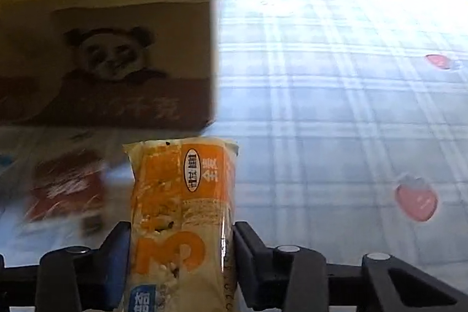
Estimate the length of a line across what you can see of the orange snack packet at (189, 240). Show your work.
Real span: about 2.9 cm
Opposite edges: (130, 241), (233, 240)
Span in pixels = sqrt((233 - 130)^2 + (241 - 240)^2) = 103 px
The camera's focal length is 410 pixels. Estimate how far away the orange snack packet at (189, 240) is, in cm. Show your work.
Distance = focal length * real span / span in pixels = 410 * 2.9 / 103 = 11.5 cm
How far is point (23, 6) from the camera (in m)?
0.17
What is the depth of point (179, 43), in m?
0.20
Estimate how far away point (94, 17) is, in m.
0.19
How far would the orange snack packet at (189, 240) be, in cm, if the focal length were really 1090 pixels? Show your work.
Distance = focal length * real span / span in pixels = 1090 * 2.9 / 103 = 30.7 cm
